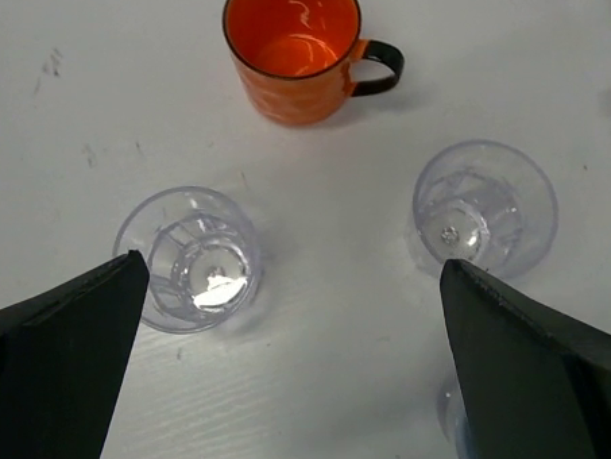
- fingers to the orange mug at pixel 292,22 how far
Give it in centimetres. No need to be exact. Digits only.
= 29
